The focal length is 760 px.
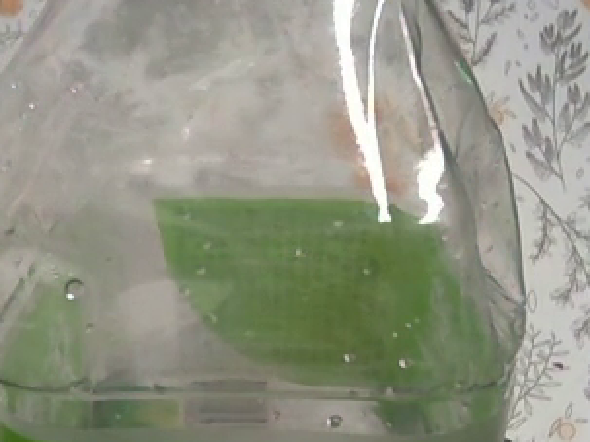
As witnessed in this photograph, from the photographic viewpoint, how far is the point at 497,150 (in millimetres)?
420

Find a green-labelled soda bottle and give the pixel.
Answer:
(248, 306)

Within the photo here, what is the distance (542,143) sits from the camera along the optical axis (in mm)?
416

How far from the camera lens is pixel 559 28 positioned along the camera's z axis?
44.7cm

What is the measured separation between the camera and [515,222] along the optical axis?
40.2cm

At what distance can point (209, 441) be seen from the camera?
0.220 ft

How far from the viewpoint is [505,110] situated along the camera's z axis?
0.427 meters
